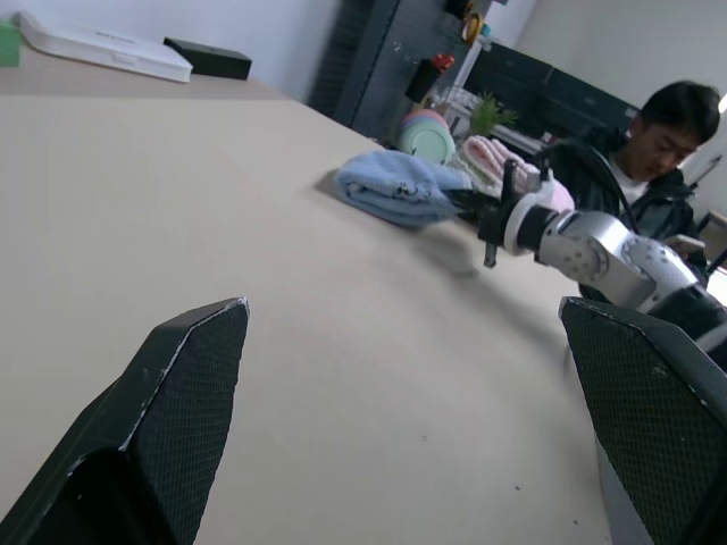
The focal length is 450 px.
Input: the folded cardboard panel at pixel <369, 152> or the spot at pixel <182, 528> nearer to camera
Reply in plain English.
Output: I can't see the folded cardboard panel here.
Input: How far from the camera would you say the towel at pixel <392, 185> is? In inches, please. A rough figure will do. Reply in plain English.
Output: The estimated depth of the towel at pixel <392, 185> from the camera is 20 inches.
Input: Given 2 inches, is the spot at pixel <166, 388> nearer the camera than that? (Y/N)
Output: N.
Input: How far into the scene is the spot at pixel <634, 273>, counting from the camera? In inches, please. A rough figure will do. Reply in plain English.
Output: Measured from the camera, the spot at pixel <634, 273> is 15 inches away.
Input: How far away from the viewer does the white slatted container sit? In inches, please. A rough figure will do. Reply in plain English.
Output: I can't tell, because I don't see any white slatted container.
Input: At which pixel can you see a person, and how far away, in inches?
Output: <671, 147>, 49 inches
